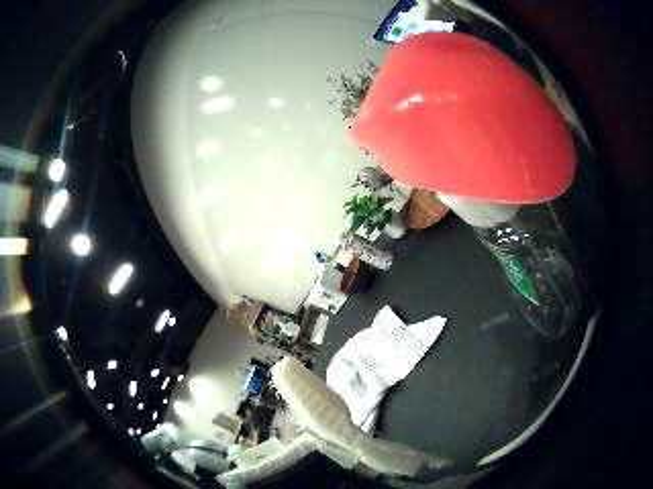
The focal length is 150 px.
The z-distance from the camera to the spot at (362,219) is 54.3cm.
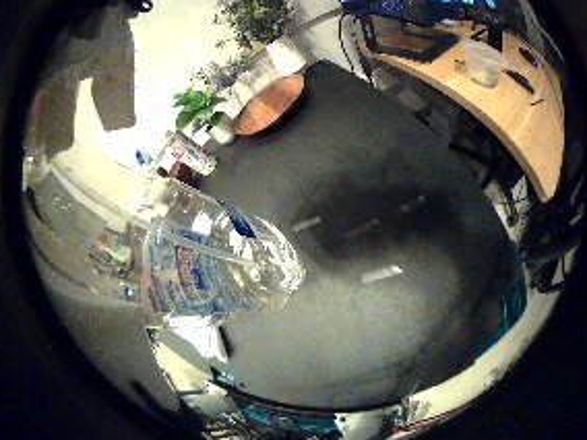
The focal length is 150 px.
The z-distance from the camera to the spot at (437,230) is 14.9cm.
